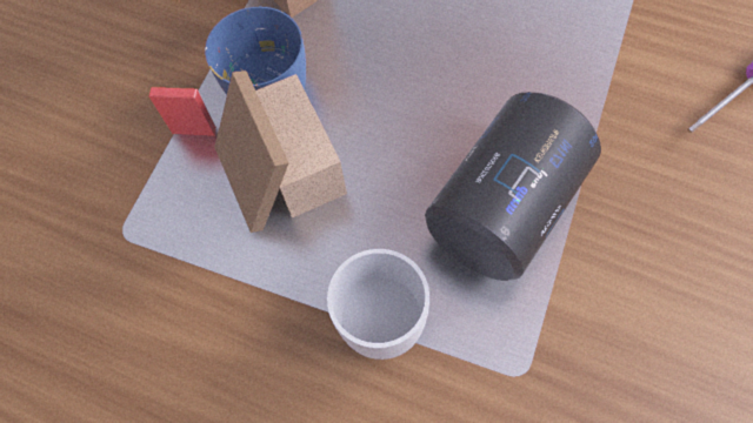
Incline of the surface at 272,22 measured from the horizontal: 87°
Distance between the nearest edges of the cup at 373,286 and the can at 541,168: 3 cm
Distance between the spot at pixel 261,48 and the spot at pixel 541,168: 26 cm
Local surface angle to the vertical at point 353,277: 4°
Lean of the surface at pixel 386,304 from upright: 90°
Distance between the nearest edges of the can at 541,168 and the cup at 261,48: 14 cm
